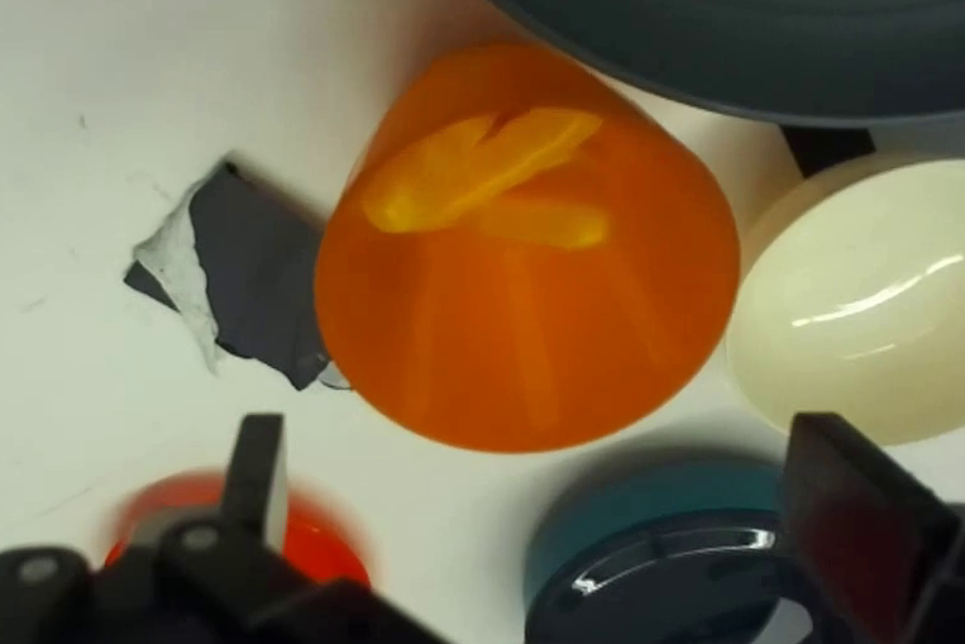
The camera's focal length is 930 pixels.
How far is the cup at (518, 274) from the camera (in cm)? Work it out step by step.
True size ≈ 7.2 cm
Edge pixels: (407, 429), (638, 110)
Apparent size = √((638 - 407)² + (429 - 110)²) = 394 px
Depth = focal length · true size / apparent size = 930 · 7.2 / 394 = 17.0 cm
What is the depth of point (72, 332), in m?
0.28
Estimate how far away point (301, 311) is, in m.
0.26
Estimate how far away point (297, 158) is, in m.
0.24
